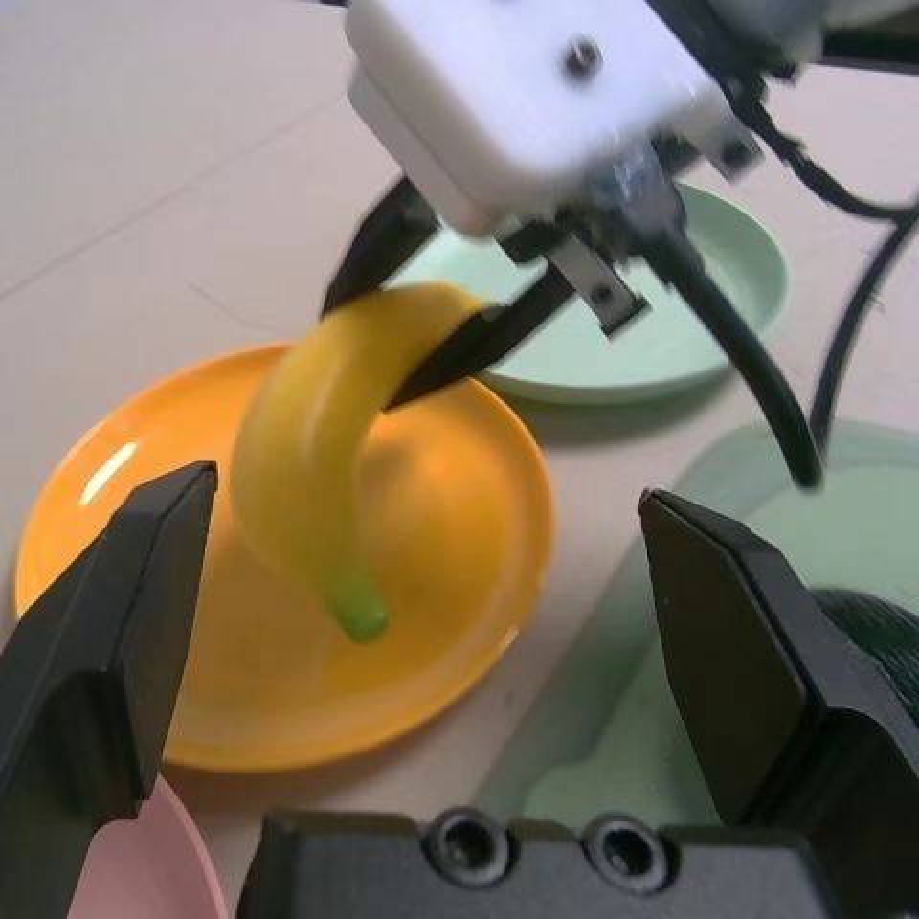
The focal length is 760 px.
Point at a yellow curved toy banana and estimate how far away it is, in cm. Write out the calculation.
Position in the image: (314, 410)
Edge pixels: (298, 577), (383, 291)
Size in the image = sqrt((383 - 298)**2 + (577 - 291)**2) = 298 px
Real size ~ 9.8 cm
Depth = focal length * real size / size in the image = 760 * 9.8 / 298 = 25.0 cm
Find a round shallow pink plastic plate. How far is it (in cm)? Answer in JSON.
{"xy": [144, 872], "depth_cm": 21.0}
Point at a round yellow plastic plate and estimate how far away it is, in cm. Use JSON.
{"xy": [280, 694], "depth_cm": 24.8}
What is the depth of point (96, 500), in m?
0.318
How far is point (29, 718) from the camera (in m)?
0.073
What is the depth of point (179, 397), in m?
0.349
